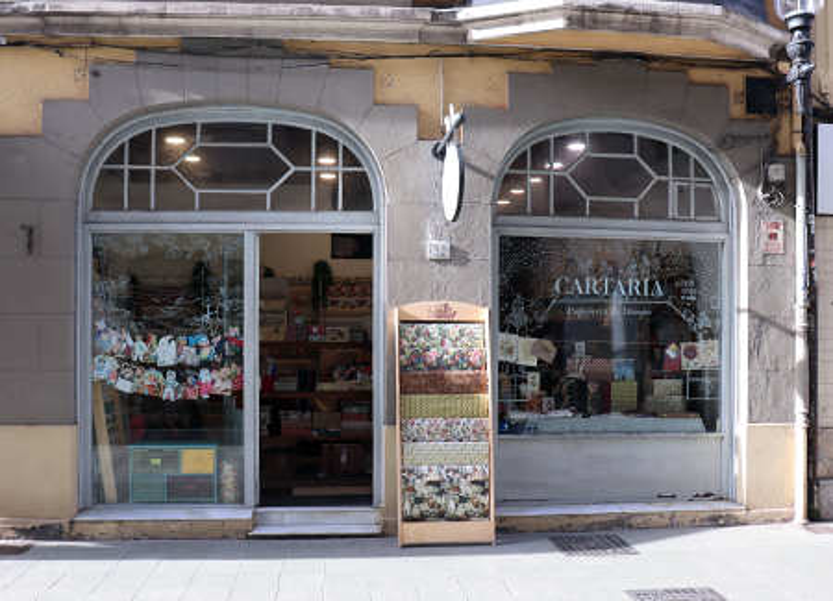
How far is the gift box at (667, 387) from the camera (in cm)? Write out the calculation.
Opposite edges: (652, 387), (683, 386)
Physical size ≈ 31.3 cm
Size in pixels = sqrt((683 - 652)^2 + (387 - 386)^2) = 31 px
Focal length ≈ 700 px
Distance from the camera = focal length * physical size / size in pixels = 700 * 31.3 / 31 = 706.8 cm
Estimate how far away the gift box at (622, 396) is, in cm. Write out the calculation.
Opposite edges: (624, 380), (624, 411)
Physical size ≈ 31.2 cm
Size in pixels = 411 - 380 = 31 px
Distance from the camera = focal length * physical size / size in pixels = 700 * 31.2 / 31 = 704.5 cm
